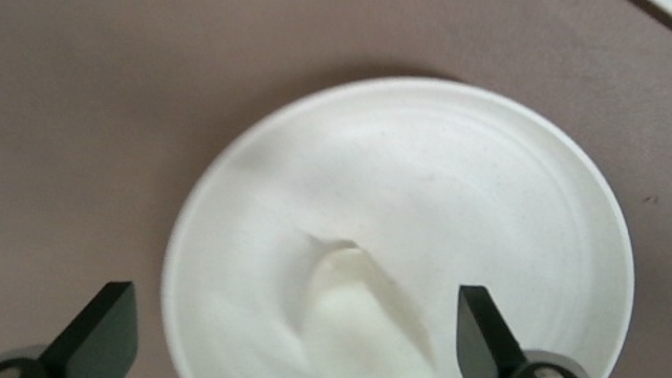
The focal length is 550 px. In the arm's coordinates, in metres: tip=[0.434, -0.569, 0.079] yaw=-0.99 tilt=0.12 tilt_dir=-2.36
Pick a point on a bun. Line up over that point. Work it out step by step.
Bun: pixel (362, 338)
Where the gripper would land: (303, 219)
Gap right in the picture ≈ 0.025 m
Gap up in the picture ≈ -0.046 m
Picture right, in the arm's axes = (cos(yaw), sin(yaw)) = (cos(-0.99), sin(-0.99)) = (0.549, -0.836)
Picture up, in the arm's axes = (-sin(yaw), cos(yaw)) = (0.836, 0.549)
Move = gap right × picture right + gap up × picture up = 0.025 × (0.549, -0.836) + (-0.046) × (0.836, 0.549) = (-0.025, -0.046) m
Goal = tip + move = (0.434, -0.569) + (-0.025, -0.046) = (0.409, -0.615) m
Distance to move = √((-0.025)² + (-0.046)²) = 0.052 m
Lined up before the move (within 0.02 m)? 0.052 ≥ 0.02, so no
